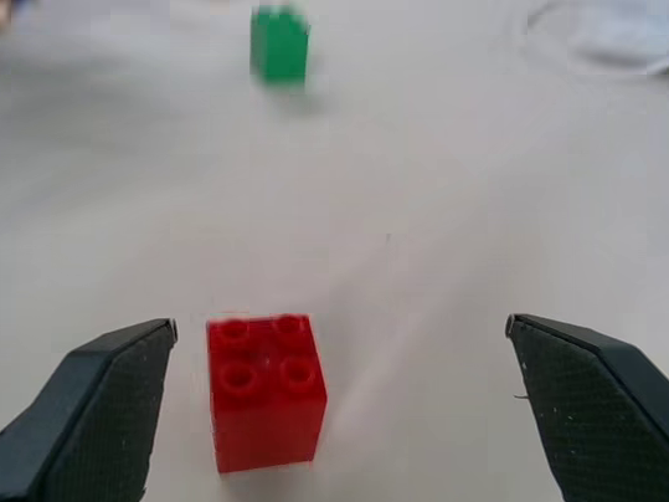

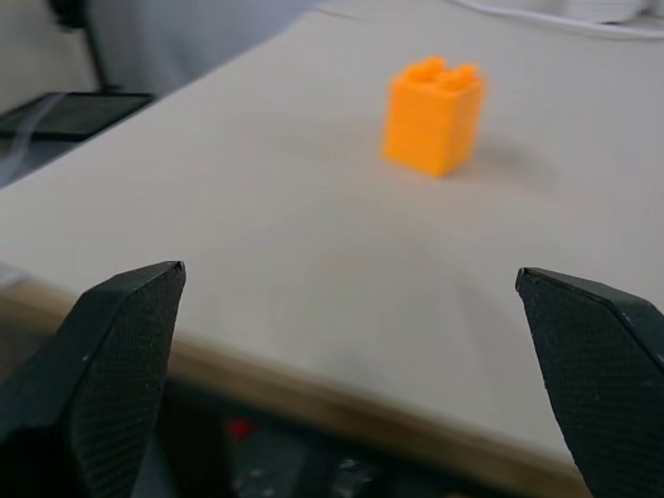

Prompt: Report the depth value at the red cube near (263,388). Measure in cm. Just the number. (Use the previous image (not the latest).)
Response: 13.5

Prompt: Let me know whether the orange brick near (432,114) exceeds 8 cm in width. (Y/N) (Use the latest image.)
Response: N.

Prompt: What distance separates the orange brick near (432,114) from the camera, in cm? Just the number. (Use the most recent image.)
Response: 22.2

